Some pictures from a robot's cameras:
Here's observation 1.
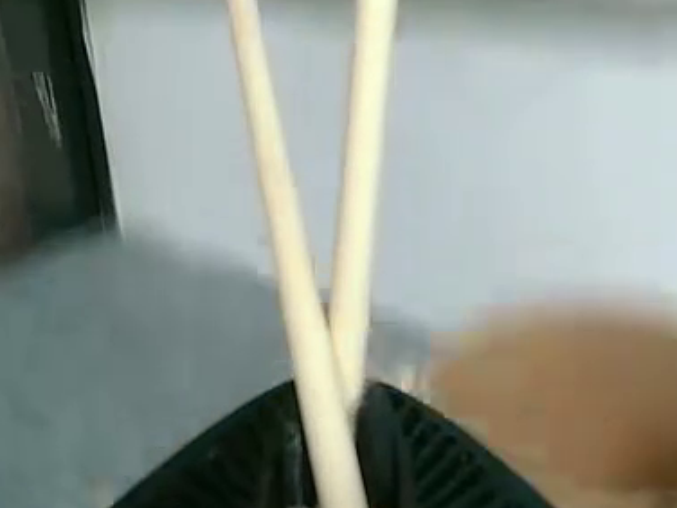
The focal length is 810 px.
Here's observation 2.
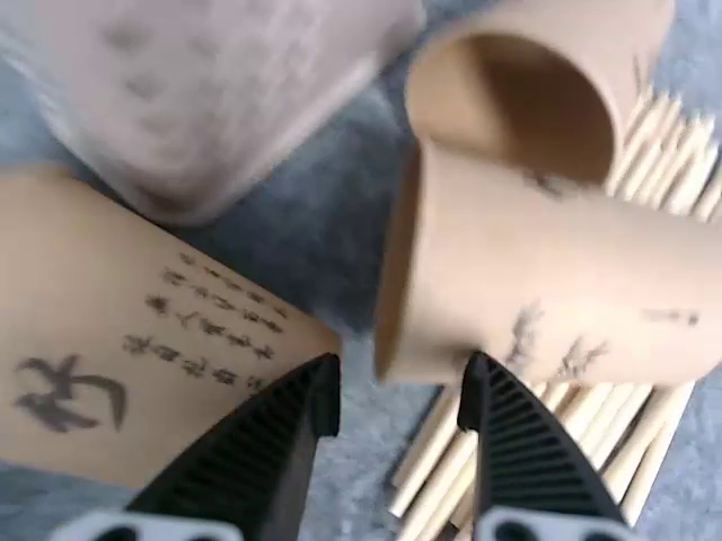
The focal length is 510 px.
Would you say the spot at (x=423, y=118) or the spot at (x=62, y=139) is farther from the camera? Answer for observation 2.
The spot at (x=423, y=118)
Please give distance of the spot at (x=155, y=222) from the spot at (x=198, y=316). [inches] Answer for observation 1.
Roughly 6.9 inches
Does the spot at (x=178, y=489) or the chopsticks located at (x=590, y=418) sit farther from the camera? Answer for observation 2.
The chopsticks located at (x=590, y=418)
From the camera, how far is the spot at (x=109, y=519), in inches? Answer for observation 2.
Roughly 2.9 inches
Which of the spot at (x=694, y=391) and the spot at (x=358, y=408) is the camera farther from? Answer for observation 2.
The spot at (x=694, y=391)
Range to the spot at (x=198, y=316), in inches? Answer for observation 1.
Roughly 22.1 inches
